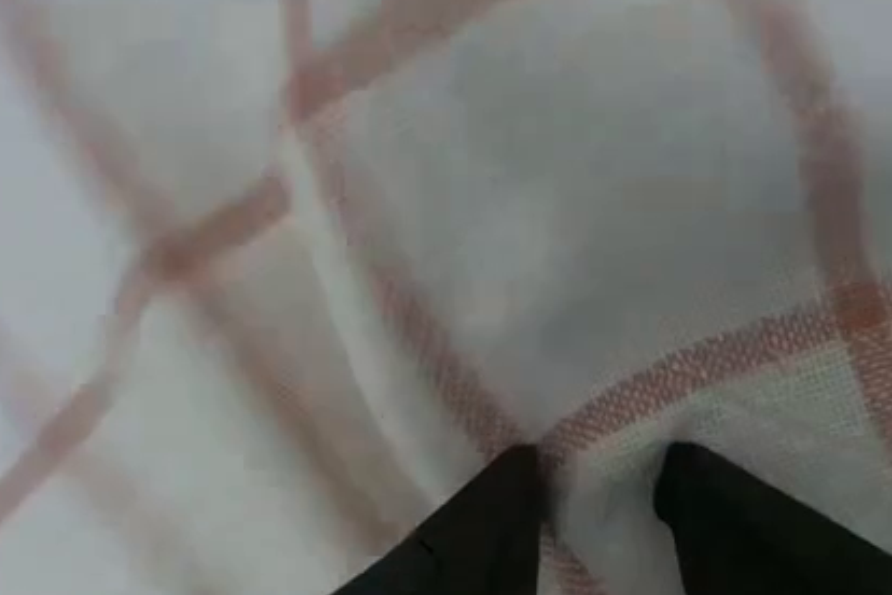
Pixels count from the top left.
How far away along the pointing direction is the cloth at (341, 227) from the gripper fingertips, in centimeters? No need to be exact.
1 cm.

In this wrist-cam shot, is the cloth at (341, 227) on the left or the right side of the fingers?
Left.

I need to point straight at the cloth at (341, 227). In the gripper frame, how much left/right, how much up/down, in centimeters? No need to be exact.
4 cm to the left and 4 cm up.

